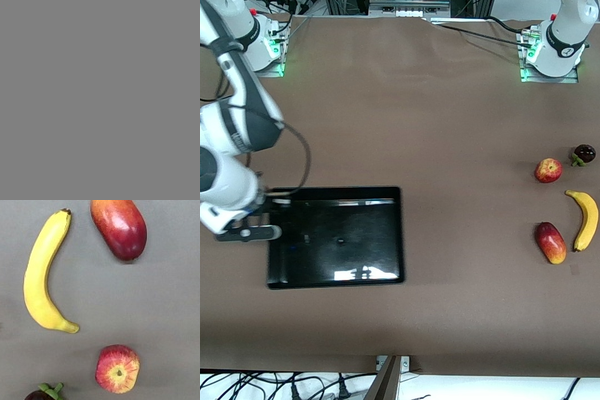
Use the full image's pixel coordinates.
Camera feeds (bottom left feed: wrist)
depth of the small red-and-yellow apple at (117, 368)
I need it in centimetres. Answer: I'd estimate 52 cm.
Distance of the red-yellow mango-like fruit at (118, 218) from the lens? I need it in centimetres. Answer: Estimated at 50 cm.
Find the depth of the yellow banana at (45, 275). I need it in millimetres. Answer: Estimated at 540 mm.
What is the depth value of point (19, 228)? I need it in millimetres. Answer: Estimated at 556 mm.
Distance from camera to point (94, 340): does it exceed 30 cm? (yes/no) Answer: yes
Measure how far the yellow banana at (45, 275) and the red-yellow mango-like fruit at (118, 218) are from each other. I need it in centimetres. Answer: Looks like 14 cm.
